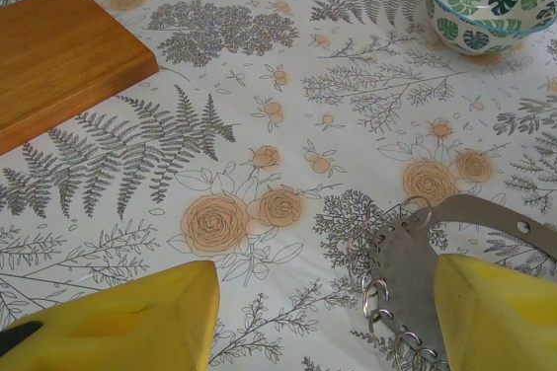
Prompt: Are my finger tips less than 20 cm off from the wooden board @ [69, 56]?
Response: No.

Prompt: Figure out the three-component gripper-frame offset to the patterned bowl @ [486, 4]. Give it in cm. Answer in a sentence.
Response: In the tool frame, the patterned bowl @ [486, 4] is offset from the fingertips by 16.7 cm right, 2.3 cm up and 33.9 cm forward.

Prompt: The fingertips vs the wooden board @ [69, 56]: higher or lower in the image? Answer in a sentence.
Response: In the image, the fingertips appear lower than the wooden board @ [69, 56].

